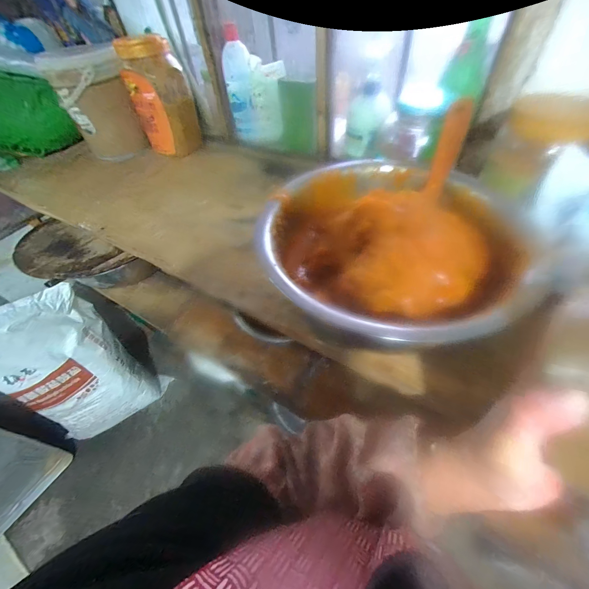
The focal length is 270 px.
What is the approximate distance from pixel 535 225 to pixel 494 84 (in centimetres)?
20.9

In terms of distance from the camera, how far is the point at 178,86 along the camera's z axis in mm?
634

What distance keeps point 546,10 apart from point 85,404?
163.5 cm

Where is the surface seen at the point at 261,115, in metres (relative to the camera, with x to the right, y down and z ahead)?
(-0.074, -0.403, 0.617)

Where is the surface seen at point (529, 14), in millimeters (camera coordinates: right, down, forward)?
(277, -330, 322)

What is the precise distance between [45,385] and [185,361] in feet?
2.03

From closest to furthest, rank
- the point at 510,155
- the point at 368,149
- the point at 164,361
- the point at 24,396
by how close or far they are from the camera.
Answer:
the point at 510,155 < the point at 368,149 < the point at 24,396 < the point at 164,361

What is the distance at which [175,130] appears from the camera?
66.4 cm

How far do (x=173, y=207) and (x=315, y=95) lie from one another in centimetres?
35.6

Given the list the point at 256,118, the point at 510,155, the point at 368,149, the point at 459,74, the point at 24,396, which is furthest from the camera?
the point at 24,396

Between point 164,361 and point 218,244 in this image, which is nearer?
point 218,244

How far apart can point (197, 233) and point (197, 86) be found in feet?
1.55

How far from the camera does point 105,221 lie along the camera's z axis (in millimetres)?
550

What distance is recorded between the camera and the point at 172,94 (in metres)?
0.63

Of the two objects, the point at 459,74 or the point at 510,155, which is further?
the point at 459,74

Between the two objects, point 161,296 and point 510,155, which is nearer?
point 510,155

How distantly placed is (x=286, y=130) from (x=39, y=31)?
2.442 feet

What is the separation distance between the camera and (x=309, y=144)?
60.9 cm

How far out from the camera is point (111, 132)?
0.71 metres

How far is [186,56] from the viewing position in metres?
0.67

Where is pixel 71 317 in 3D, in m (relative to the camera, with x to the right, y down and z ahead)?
(-0.891, 0.094, 1.096)

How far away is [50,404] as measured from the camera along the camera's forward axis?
1.06 m

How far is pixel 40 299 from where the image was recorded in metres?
0.94
